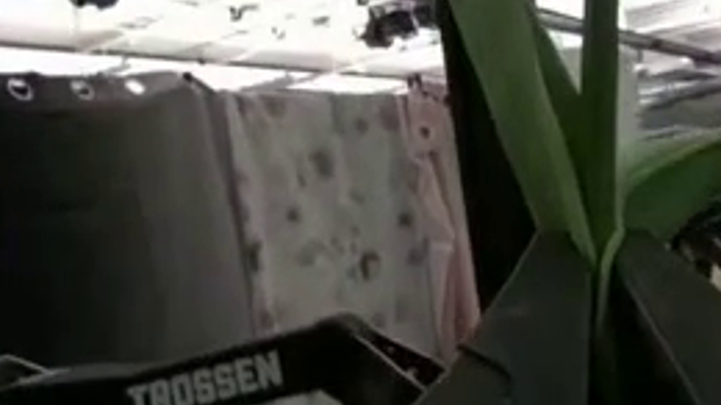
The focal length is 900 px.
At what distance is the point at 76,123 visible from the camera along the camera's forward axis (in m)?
2.237

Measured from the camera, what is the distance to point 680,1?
180.38 inches

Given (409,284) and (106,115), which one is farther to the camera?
(409,284)

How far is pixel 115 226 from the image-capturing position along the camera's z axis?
2.254 metres

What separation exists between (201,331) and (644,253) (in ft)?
7.716

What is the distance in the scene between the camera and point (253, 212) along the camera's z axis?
2590mm

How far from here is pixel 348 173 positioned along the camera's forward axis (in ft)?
9.329

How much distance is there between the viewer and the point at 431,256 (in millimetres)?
2995

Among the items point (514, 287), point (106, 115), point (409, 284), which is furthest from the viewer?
point (409, 284)

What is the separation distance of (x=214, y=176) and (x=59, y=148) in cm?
43.9

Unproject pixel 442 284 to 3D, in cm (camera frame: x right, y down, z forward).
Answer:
(27.2, 26.4, 297.8)

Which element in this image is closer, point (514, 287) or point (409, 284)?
point (514, 287)

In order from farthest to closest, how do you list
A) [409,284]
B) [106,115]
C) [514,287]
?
[409,284] > [106,115] > [514,287]

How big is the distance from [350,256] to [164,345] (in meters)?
0.674

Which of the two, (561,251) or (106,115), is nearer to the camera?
(561,251)

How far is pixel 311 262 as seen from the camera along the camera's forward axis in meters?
2.686

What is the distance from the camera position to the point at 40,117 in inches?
85.48

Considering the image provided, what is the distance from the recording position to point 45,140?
2.164 metres

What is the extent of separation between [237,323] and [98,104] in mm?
661

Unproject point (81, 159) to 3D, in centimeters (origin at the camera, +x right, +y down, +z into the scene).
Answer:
(-64.3, -10.6, 222.7)

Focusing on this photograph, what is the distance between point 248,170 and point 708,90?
118.97 inches

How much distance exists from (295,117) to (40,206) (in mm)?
861

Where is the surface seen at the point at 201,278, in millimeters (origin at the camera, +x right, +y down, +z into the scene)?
(-397, 189, 2411)
